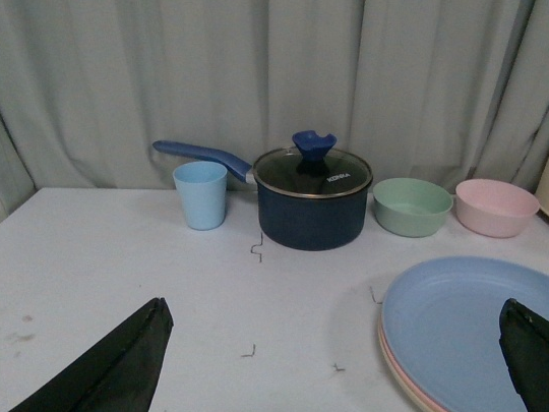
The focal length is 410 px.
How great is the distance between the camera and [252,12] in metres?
0.539

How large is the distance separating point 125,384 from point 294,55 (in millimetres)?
541

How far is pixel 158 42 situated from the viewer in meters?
0.565

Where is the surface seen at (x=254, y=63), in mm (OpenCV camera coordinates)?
(-27, -199, 574)

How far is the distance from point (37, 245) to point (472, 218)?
0.626m

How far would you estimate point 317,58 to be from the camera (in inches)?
22.17

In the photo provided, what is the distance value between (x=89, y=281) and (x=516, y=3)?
65.0 cm

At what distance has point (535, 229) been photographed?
0.608 meters

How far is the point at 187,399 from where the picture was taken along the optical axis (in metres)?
0.362

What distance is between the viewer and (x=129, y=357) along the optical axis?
0.080m

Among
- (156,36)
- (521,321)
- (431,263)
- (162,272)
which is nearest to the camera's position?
(521,321)

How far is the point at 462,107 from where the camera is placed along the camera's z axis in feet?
1.979

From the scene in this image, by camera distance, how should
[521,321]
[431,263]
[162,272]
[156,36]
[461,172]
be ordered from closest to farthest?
[521,321] < [431,263] < [162,272] < [156,36] < [461,172]

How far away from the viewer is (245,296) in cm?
47.9

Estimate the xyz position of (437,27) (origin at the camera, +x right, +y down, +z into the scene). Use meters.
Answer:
(0.220, -0.240, 0.541)

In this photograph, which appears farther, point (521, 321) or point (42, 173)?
point (42, 173)

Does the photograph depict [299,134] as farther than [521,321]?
Yes

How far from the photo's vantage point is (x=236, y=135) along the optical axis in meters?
0.633

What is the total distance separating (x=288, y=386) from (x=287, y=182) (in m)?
0.255

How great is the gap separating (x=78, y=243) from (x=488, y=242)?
0.586 meters

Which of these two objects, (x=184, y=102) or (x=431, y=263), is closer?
(x=431, y=263)

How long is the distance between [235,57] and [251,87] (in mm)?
47

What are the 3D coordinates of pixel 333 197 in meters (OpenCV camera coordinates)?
(0.075, -0.010, 0.506)
